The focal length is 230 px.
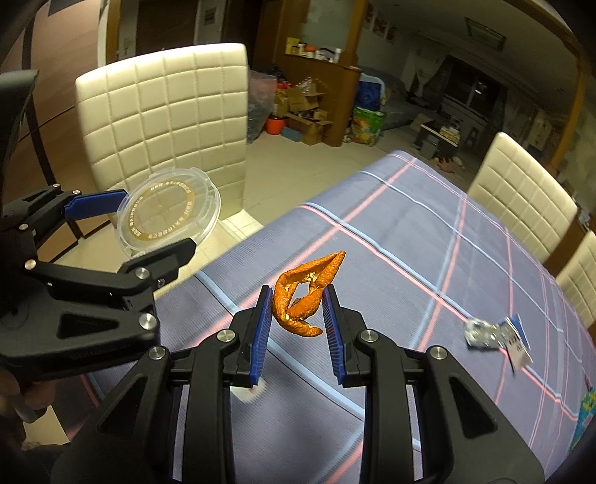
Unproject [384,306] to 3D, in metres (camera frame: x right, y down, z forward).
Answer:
(0.090, 0.071, 0.220)

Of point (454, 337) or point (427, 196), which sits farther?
point (427, 196)

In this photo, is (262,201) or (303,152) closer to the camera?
(262,201)

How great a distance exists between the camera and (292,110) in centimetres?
203.5

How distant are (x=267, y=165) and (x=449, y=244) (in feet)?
5.51

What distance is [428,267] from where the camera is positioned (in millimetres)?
267

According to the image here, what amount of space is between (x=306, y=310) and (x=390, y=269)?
18.1 cm

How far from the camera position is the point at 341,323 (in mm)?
83

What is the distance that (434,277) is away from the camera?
25.8 cm

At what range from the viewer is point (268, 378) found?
0.16 meters

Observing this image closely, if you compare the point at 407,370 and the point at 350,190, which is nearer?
the point at 407,370

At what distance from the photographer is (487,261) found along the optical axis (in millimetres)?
301

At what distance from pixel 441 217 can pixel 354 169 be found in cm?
176.9

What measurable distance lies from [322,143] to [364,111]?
639mm

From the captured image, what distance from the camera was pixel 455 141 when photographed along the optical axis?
7.831ft

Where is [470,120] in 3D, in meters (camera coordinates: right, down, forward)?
(4.223, -2.888, 3.846)

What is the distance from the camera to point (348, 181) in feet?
1.24
